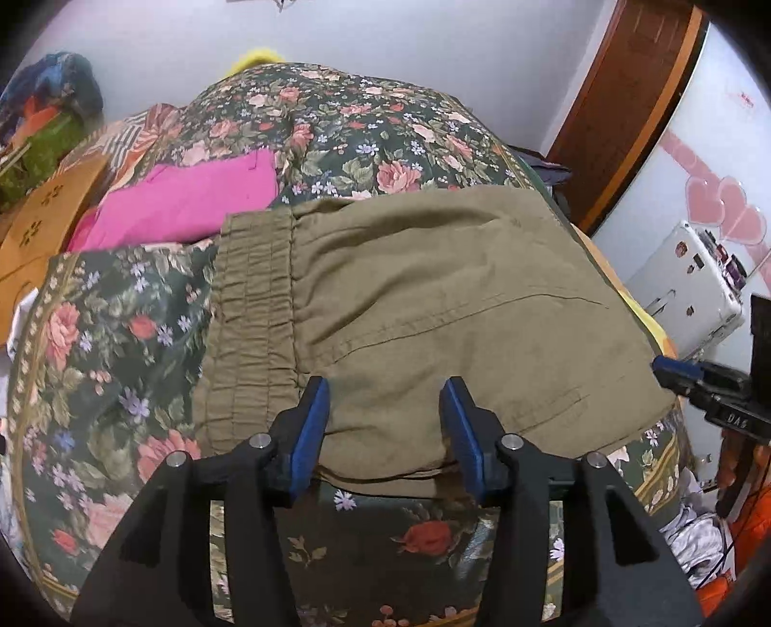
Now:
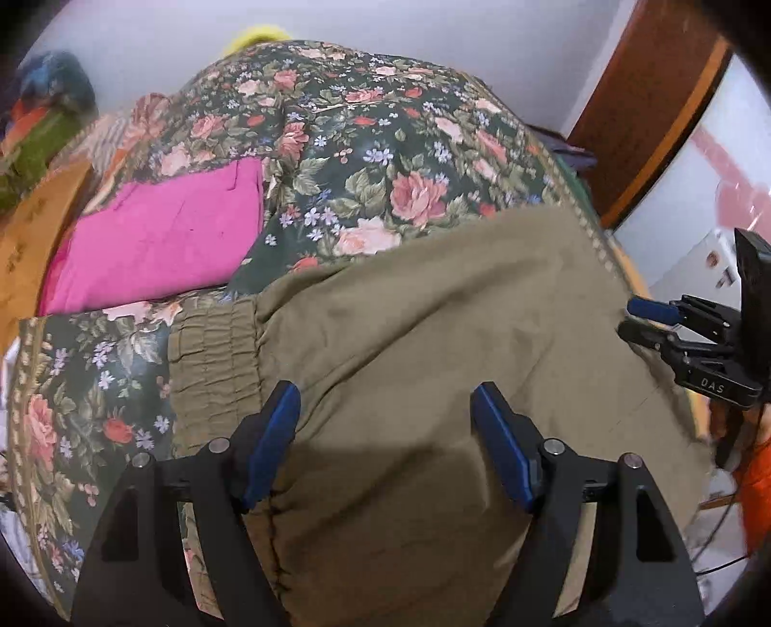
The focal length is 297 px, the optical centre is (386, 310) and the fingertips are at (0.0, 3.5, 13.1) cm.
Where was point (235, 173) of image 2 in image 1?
[255, 158]
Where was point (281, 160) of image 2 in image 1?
[293, 149]
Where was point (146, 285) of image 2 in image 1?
[181, 229]
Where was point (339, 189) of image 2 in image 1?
[338, 170]
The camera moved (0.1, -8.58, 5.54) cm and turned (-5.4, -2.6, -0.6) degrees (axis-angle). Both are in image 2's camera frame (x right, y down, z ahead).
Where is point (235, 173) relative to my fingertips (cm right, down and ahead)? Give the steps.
Same point in image 1: (255, 158)
Lens distortion: too large to triangulate
Depth by eye ≈ 24.9 cm
Right of the camera ≈ -15.3 cm
Down from the camera ≈ -13.8 cm
Offset = (right, down, depth) - fingertips = (-15.3, -13.8, 24.9) - (0.0, 3.5, 13.1) = (-15.3, -17.3, 11.8) cm
If I closed now, would that point be between the fingertips? no
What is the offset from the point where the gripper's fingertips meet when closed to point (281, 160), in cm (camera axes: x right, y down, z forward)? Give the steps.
Same point in image 1: (293, 149)
Lens distortion: too large to triangulate
Depth by eye ≈ 24.5 cm
Right of the camera ≈ -10.0 cm
Down from the camera ≈ -14.3 cm
Offset = (right, down, depth) - fingertips = (-10.0, -14.3, 24.5) - (0.0, 3.5, 13.1) = (-10.0, -17.8, 11.4) cm
If I closed now, would that point be between the fingertips? no
